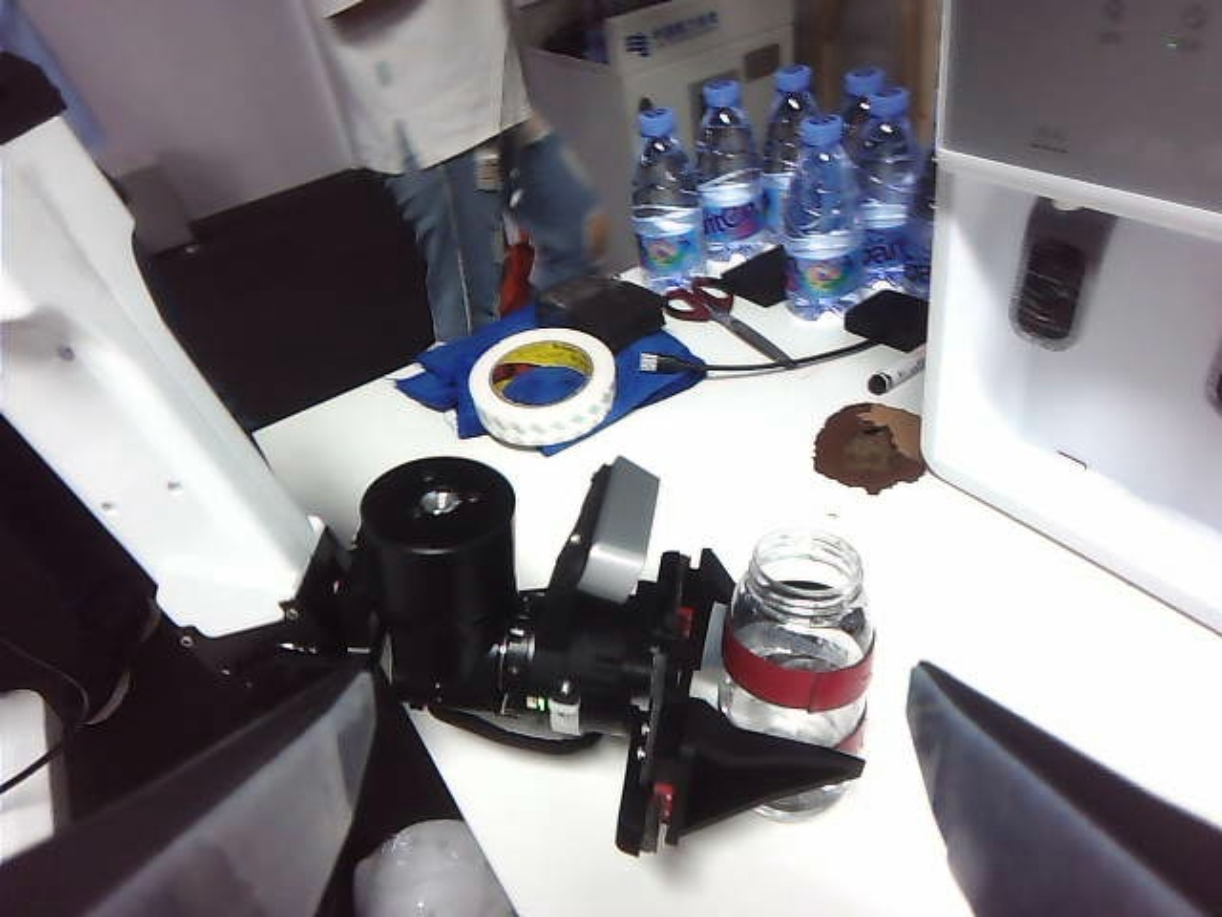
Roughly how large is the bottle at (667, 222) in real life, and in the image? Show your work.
Actual size ≈ 16.2 cm
Edge pixels: (660, 107), (671, 287)
Apparent size = √((671 - 660)² + (287 - 107)²) = 180 px
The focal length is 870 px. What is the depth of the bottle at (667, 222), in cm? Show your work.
Distance from the camera = focal length · actual size / apparent size = 870 · 16.2 / 180 = 78.3 cm
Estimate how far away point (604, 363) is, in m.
0.683
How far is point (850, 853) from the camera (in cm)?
40.0
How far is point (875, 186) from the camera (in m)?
0.761
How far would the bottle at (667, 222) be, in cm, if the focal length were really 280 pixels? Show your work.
Distance from the camera = focal length · actual size / apparent size = 280 · 16.2 / 180 = 25.2 cm
